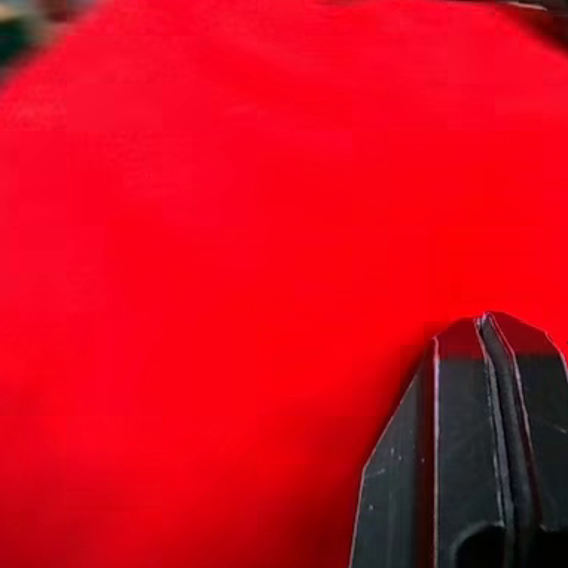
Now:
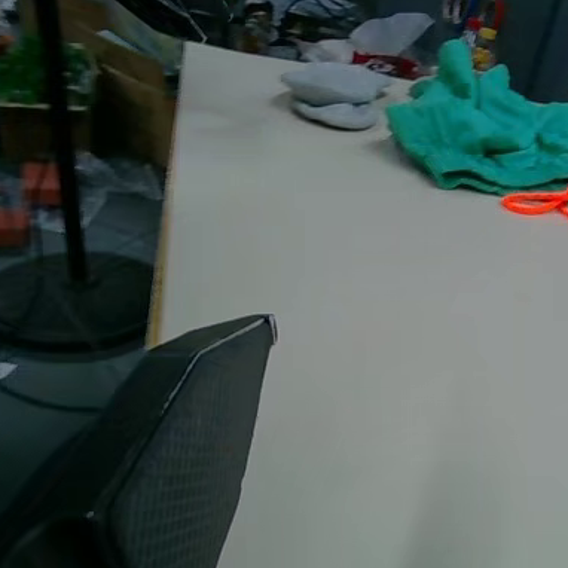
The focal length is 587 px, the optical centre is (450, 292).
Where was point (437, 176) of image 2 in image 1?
out of view
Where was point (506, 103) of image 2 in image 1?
out of view
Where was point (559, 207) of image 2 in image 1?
out of view
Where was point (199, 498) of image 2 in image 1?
on the gripper
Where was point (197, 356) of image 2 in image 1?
on the gripper
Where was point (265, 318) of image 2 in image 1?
on the gripper
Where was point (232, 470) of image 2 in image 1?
on the gripper
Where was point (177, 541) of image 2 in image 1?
on the gripper
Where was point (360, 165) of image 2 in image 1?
out of view
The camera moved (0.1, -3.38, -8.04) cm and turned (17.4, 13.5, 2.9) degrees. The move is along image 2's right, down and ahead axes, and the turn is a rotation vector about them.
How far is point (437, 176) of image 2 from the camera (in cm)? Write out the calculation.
In image 1: out of view, so can't triangulate
Estimated depth ≈ 44.0 cm
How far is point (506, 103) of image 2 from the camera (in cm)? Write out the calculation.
In image 1: out of view, so can't triangulate
Estimated depth ≈ 55.3 cm
